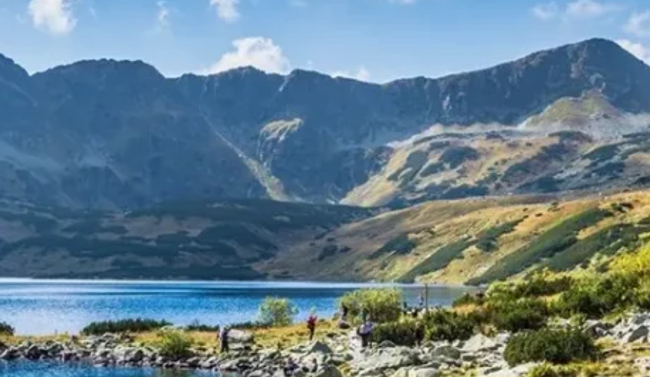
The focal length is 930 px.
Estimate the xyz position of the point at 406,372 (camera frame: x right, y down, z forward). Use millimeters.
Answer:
(4161, 9373, 46826)

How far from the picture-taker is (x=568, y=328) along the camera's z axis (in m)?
44.5

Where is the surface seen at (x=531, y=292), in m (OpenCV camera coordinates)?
(15.61, 7.89, 69.48)

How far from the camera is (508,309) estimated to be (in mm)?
56979

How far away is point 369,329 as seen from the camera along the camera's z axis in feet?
196

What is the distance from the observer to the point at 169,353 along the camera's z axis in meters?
70.1

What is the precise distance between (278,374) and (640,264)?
31260mm

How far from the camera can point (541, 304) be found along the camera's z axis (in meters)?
57.8

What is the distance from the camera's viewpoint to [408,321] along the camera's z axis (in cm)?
6221

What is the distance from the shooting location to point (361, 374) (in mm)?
48935

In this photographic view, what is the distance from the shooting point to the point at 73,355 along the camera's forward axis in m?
72.4

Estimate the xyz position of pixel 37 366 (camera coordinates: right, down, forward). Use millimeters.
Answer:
(-20825, 12997, 68103)

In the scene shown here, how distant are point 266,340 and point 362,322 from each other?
9910mm

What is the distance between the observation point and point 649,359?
116ft
